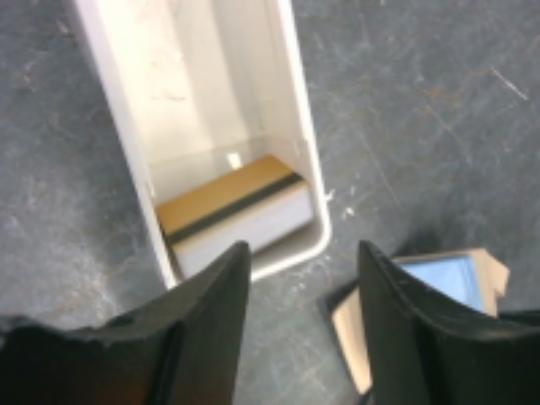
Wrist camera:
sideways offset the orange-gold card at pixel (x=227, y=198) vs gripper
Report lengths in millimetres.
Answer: left by 46
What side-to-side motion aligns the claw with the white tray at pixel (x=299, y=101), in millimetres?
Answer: left by 2
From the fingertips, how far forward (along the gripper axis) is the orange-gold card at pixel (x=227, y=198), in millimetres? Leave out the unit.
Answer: 62
